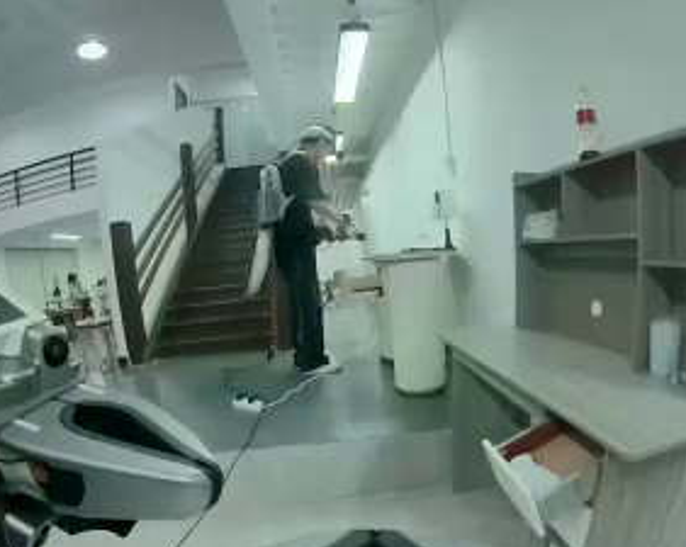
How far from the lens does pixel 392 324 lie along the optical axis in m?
1.973

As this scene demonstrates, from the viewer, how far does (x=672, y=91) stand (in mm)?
688

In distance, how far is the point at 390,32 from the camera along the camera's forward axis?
2.874 metres

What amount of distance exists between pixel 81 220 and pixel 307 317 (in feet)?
16.176

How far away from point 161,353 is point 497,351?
314.8cm

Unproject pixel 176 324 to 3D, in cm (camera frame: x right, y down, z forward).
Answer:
(-169.3, 47.4, 357.8)

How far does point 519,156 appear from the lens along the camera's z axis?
4.940ft

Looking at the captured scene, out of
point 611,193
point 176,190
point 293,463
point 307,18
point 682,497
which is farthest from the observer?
point 176,190

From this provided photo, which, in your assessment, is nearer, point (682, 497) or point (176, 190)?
point (682, 497)

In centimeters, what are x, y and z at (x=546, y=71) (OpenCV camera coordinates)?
(73.9, -79.5, 123.5)

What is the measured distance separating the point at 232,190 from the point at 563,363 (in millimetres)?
5845

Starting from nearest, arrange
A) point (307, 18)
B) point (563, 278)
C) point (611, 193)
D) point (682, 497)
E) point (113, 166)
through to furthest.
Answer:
1. point (682, 497)
2. point (611, 193)
3. point (563, 278)
4. point (307, 18)
5. point (113, 166)

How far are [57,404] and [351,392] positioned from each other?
1955 millimetres

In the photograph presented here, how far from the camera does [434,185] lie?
2.705 m

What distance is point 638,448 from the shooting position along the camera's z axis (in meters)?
0.411

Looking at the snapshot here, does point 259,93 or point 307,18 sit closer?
point 307,18

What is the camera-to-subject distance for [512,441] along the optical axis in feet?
2.276

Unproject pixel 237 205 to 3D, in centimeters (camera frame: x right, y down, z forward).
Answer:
(-159.3, -104.9, 559.2)

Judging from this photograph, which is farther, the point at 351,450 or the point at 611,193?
the point at 351,450

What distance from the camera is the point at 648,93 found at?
2.509ft

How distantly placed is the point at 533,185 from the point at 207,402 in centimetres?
199.6

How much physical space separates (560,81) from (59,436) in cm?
155.0

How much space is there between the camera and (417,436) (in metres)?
1.446
